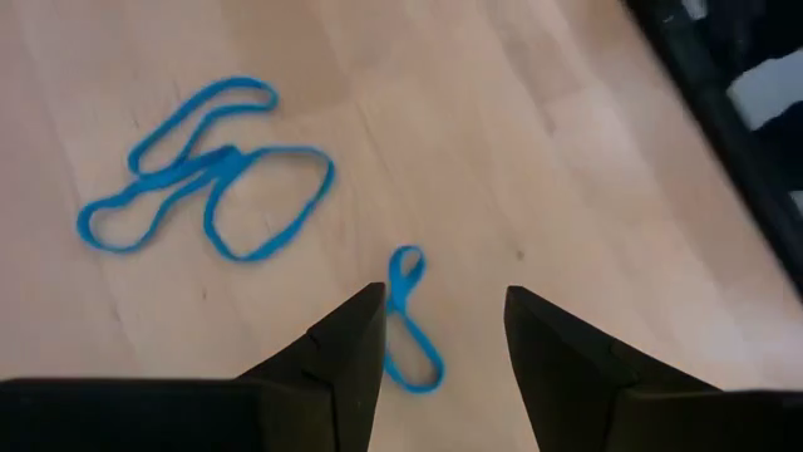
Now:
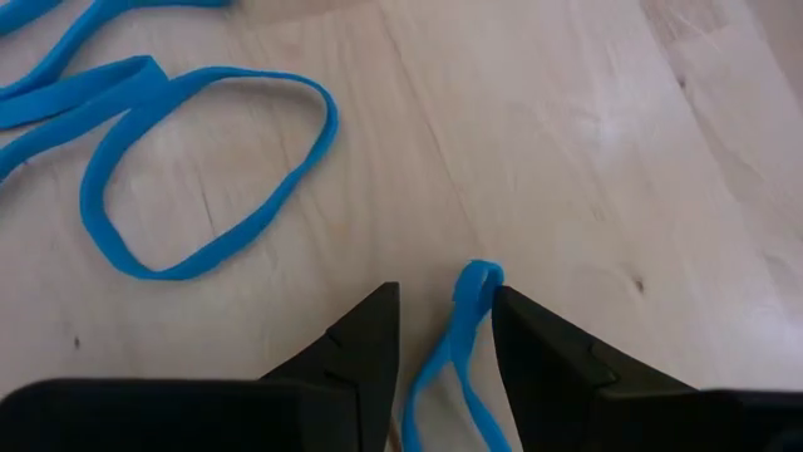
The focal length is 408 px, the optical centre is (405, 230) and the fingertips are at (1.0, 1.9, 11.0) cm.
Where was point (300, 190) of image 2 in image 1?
[315, 211]
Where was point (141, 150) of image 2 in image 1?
[229, 193]
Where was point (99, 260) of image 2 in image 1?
[213, 251]
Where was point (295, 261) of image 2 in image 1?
[314, 252]
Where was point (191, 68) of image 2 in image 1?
[253, 147]
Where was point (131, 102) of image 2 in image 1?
[223, 168]
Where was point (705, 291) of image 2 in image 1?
[564, 256]
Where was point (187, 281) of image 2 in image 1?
[257, 263]
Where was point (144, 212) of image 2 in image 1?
[233, 226]
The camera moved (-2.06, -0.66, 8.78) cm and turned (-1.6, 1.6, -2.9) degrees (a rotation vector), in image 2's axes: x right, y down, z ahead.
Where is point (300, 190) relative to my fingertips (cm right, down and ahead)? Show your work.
Match in image 1: (315, 211)
Lens distortion: small
With the camera's turn undone = (315, 211) rotated by (1.6, -1.6, 2.9) degrees = (304, 195)
Disparity in y = 195 - 190 = 5 px, too small to triangulate
Depth ~ 11.0 cm
Right of the camera = (x - centre x) * depth / focal length = (300 - 405) * 11.0 / 408 = -2.8 cm
Down from the camera = (y - centre y) * depth / focal length = (190 - 230) * 11.0 / 408 = -1.1 cm
Offset = (right, down, depth) - fingertips = (-2.8, -1.1, 11.0) - (1.0, 1.9, 11.0) = (-3.8, -3.0, 0.0) cm
Between the fingers? no
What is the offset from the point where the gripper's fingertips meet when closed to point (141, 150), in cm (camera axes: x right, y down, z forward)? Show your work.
Match in image 1: (229, 193)
Lens distortion: small
With the camera's turn undone = (229, 193) rotated by (1.6, -1.6, 2.9) degrees = (217, 172)
Disparity in x = 217 - 141 = 76 px
Pixels from centre = 217 - 405 = -188 px
Depth = (focal length * move right - pixels from centre * move ahead) / disparity = (408 * (-2.06) - (-188) * 8.78) / 76 = (-840.48 - (-1650.64)) / 76 = 810.16 / 76 = 10.7 cm
Right of the camera = (x - centre x) * depth / focal length = (141 - 405) * 10.7 / 408 = -6.9 cm
Down from the camera = (y - centre y) * depth / focal length = (150 - 230) * 10.7 / 408 = -2.1 cm
Offset = (right, down, depth) - fingertips = (-6.9, -2.1, 10.7) - (1.0, 1.9, 11.0) = (-7.9, -4.0, -0.3) cm
Between the fingers? no
